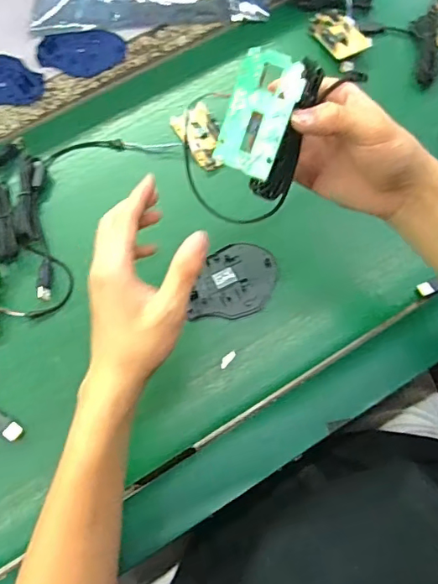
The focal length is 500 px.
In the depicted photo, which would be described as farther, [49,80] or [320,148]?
[49,80]

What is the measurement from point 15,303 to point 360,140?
0.36m

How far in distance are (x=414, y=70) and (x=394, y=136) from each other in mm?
314

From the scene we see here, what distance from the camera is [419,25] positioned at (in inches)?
24.19

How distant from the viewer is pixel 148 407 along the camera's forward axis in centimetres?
49.0

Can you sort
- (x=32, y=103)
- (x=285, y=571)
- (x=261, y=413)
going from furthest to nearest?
1. (x=32, y=103)
2. (x=261, y=413)
3. (x=285, y=571)

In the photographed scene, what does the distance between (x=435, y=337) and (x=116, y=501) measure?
337 millimetres

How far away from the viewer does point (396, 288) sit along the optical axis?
1.676ft

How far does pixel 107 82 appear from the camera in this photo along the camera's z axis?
1.975ft

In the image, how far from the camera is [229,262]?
0.52 meters

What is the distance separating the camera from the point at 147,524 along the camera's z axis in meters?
0.45

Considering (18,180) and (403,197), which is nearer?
(403,197)

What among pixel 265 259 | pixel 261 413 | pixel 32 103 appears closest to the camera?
pixel 261 413

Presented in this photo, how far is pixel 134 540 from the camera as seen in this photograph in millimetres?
443

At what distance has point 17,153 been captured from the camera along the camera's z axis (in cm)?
55.2

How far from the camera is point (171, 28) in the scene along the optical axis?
0.63 meters

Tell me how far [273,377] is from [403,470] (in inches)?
5.35

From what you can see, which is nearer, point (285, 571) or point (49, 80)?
point (285, 571)

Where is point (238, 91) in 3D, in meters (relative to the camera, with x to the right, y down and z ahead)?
(0.013, -0.137, 0.337)

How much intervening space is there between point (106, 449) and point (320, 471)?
0.26 m

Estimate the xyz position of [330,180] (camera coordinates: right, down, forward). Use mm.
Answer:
(87, -88, 393)

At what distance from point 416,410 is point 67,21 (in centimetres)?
65.8

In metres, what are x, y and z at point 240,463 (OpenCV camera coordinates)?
(0.019, 0.156, 0.459)
